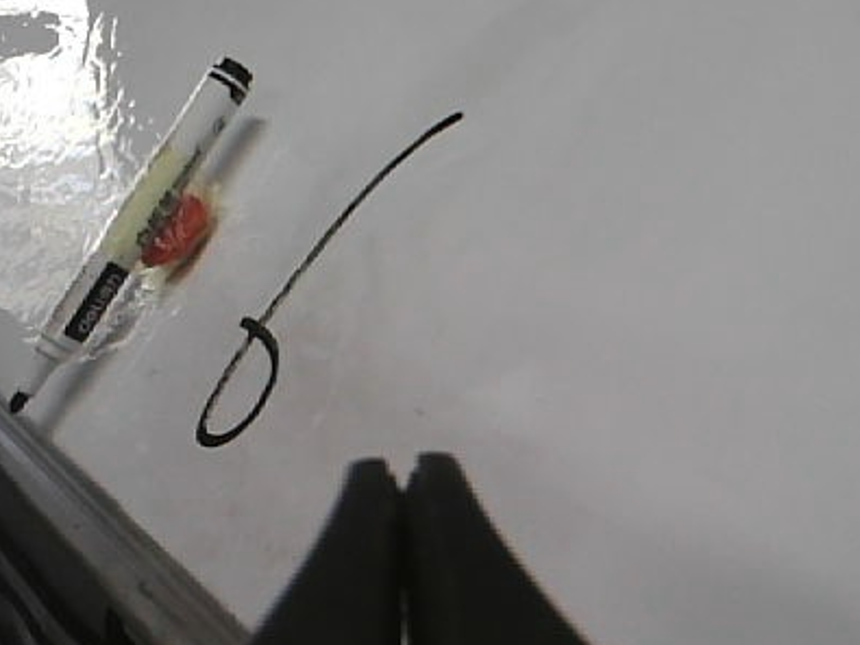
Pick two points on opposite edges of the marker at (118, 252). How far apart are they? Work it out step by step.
Real size: about 14.2 cm
Endpoints: (17, 412), (238, 65)
Size in the image = sqrt((238 - 17)^2 + (412 - 65)^2) = 411 px
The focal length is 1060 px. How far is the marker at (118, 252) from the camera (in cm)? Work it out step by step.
Depth = focal length * real size / size in the image = 1060 * 14.2 / 411 = 36.6 cm
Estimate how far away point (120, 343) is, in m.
0.37
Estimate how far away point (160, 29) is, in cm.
47.7
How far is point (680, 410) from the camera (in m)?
0.24
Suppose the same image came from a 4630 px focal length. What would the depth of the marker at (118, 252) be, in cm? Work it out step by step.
Depth = focal length * real size / size in the image = 4630 * 14.2 / 411 = 160.0 cm
